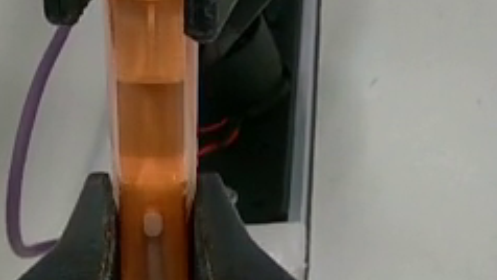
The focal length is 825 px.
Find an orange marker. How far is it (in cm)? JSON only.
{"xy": [151, 80], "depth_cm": 10.9}
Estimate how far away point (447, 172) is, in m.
0.458
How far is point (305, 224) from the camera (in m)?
0.470
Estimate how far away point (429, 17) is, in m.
0.532
